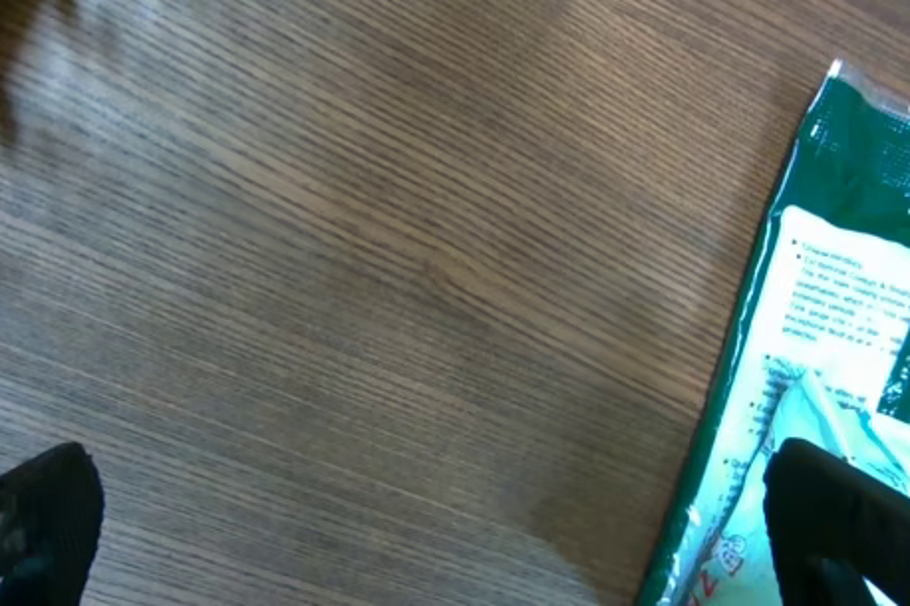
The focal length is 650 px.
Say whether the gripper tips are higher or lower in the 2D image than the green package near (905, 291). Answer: lower
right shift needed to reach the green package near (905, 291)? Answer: yes
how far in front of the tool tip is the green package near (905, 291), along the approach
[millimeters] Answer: 106 mm
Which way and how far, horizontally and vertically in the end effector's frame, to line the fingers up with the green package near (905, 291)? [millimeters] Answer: 149 mm to the right and 28 mm down
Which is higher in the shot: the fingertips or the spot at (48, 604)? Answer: the fingertips
